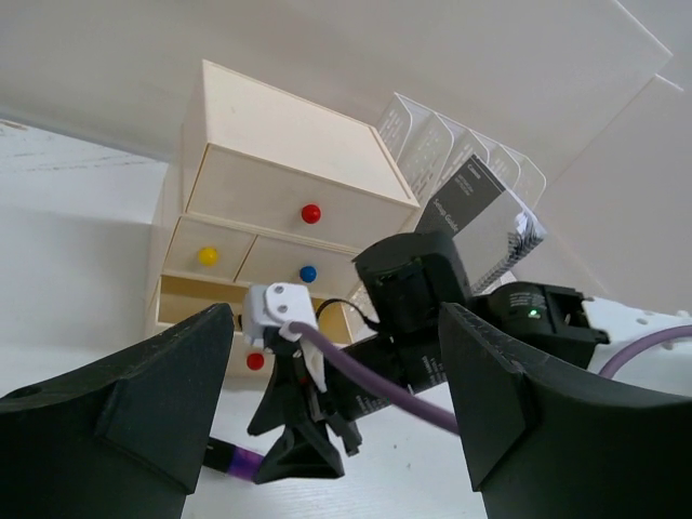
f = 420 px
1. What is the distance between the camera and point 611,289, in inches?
about 34.6 in
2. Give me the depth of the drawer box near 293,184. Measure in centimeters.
about 39.0 cm
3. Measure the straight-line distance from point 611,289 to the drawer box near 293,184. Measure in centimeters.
about 78.5 cm
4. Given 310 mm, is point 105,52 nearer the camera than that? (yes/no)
no
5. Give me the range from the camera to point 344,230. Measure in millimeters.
about 451 mm
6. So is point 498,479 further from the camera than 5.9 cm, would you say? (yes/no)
yes
